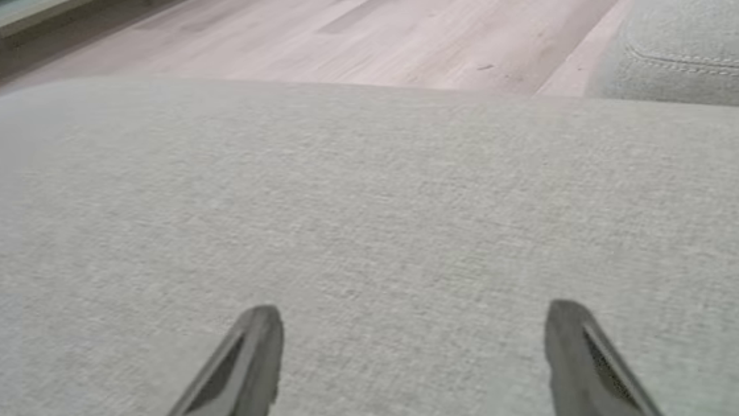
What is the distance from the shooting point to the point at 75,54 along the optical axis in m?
2.02

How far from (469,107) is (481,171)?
0.08 metres

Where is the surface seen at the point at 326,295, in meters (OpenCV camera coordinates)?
(-0.013, 0.026, 0.192)

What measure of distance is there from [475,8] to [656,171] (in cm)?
157.2

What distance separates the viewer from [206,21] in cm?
205.7

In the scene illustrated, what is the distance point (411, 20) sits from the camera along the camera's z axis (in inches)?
67.94

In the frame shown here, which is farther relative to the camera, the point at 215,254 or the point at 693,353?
the point at 215,254

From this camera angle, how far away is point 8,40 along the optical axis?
2.19 m

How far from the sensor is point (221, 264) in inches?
8.61

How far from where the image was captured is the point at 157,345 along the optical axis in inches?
7.46

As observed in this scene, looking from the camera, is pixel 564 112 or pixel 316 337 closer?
pixel 316 337

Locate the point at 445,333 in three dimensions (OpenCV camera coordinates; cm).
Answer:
(2.0, 3.3, 16.9)

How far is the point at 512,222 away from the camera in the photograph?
0.21 m

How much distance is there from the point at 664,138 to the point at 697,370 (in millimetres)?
132

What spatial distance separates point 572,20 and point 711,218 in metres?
1.44

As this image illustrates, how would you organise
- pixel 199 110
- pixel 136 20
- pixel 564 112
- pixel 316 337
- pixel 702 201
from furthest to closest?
1. pixel 136 20
2. pixel 199 110
3. pixel 564 112
4. pixel 702 201
5. pixel 316 337

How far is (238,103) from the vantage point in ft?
1.27

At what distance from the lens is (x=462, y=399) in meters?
0.15

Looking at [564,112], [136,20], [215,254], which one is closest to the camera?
[215,254]

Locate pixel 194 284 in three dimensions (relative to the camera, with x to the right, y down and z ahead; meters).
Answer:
(-0.056, 0.025, 0.212)

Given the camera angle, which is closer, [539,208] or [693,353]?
[693,353]

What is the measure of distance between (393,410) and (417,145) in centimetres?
14.9

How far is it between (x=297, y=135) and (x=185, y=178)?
0.188ft
